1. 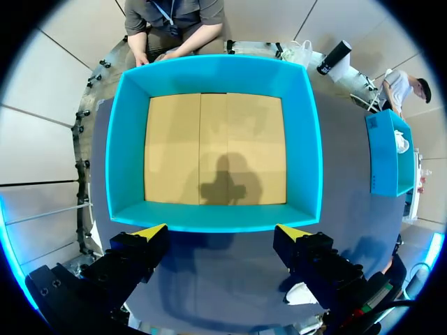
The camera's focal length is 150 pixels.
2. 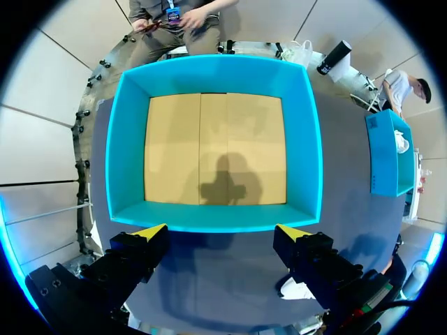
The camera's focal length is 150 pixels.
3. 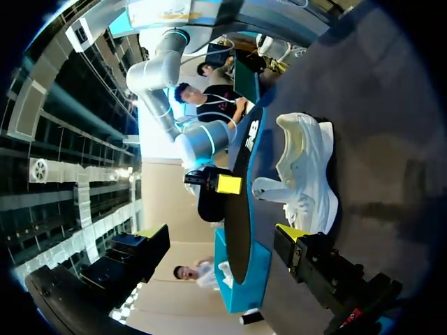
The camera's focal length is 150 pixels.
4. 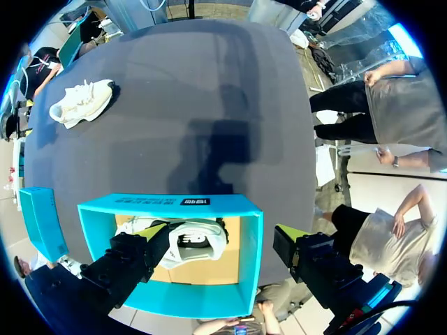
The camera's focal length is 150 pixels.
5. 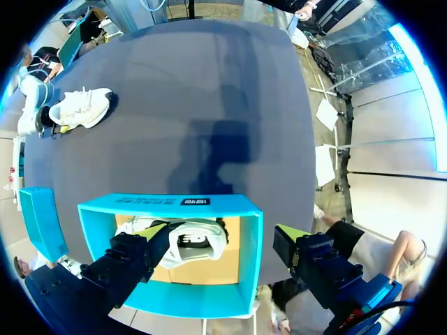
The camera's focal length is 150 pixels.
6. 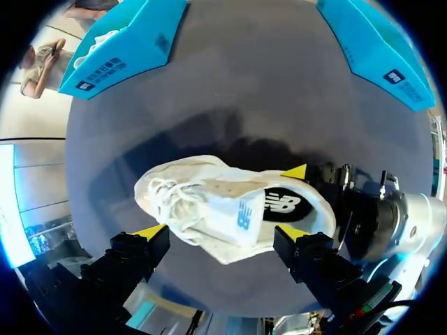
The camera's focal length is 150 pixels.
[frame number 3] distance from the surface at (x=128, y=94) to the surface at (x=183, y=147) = 258.5 inches
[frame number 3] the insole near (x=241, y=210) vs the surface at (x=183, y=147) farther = The surface at (x=183, y=147)
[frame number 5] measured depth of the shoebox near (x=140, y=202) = 10.2 inches
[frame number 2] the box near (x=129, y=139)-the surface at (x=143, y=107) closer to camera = The box near (x=129, y=139)
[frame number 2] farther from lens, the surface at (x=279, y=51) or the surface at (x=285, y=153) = The surface at (x=279, y=51)
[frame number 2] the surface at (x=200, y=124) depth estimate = 13.4 inches
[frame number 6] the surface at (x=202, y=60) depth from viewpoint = 9.0 inches
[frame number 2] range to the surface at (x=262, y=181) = 13.5 inches
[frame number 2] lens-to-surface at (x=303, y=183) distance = 10.1 inches
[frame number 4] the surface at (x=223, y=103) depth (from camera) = 13.8 inches
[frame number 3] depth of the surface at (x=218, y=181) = 8.5 inches
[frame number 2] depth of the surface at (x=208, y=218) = 9.7 inches
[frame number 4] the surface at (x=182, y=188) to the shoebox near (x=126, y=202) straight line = 5.5 inches
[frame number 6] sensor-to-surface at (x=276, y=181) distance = 5.9 inches
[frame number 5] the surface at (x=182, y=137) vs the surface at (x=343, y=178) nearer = The surface at (x=182, y=137)
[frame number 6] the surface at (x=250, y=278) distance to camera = 9.7 inches
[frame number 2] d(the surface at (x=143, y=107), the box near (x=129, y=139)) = 4.2 inches
